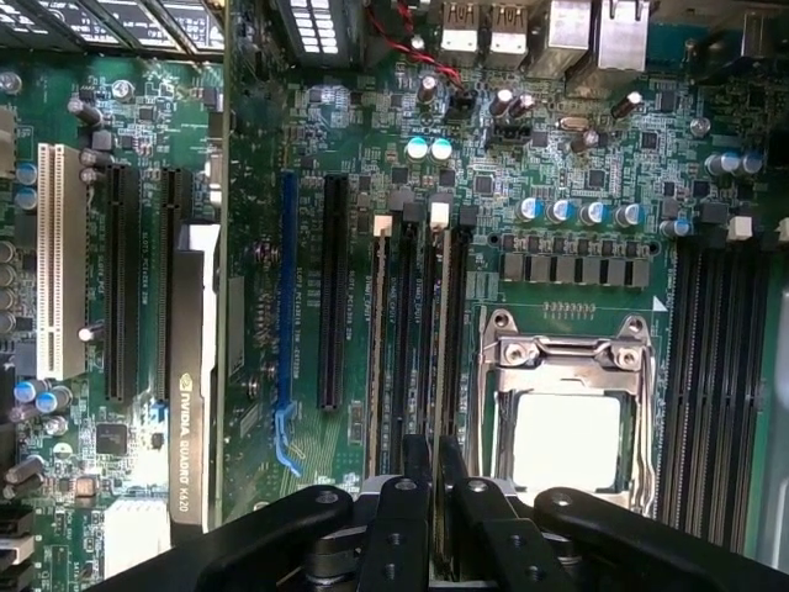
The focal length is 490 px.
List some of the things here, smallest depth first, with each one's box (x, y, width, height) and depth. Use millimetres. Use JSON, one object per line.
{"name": "red wire", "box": [367, 2, 95, 87], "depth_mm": 168}
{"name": "green computer motherboard", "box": [0, 26, 789, 566], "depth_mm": 177}

